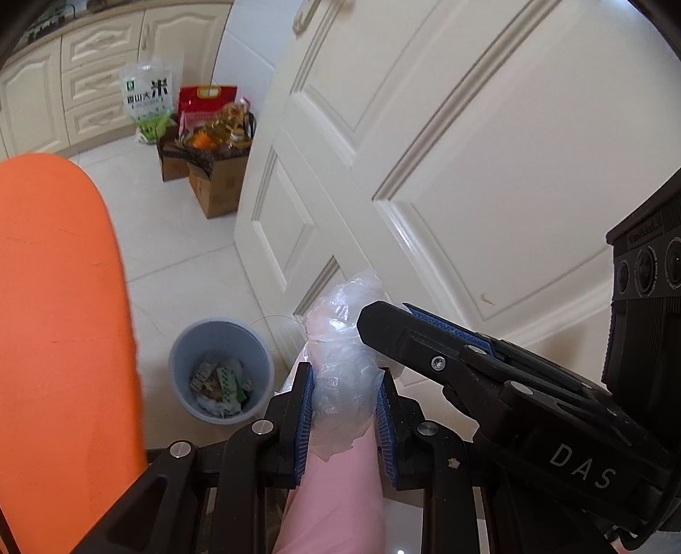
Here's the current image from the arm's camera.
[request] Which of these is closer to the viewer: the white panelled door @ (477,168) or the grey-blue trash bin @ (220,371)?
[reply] the white panelled door
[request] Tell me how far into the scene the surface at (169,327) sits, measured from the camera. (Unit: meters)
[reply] about 0.800 m
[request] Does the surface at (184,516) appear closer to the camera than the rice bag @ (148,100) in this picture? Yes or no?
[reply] yes
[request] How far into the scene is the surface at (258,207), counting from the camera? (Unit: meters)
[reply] about 0.846 m
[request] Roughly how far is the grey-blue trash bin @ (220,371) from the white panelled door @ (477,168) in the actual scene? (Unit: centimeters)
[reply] about 80.6 cm
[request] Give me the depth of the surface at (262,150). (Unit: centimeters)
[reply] about 74.7 cm
